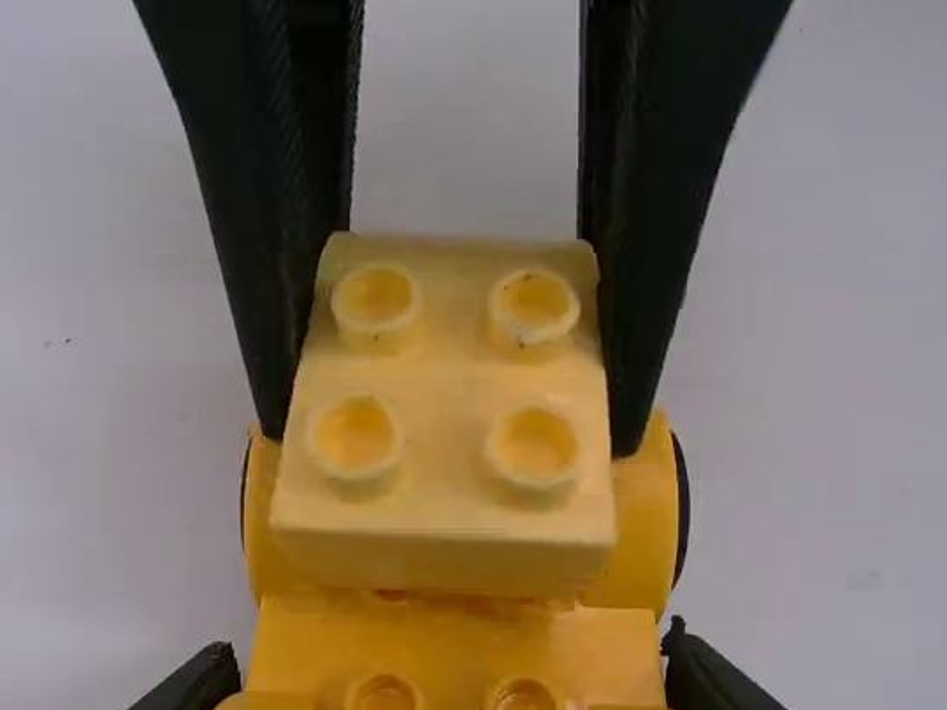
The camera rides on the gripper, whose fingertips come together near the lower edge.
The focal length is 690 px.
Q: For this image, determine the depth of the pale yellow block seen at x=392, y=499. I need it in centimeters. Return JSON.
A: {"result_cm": 6.6}
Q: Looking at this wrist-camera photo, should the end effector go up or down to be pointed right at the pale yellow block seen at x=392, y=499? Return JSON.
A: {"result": "up"}
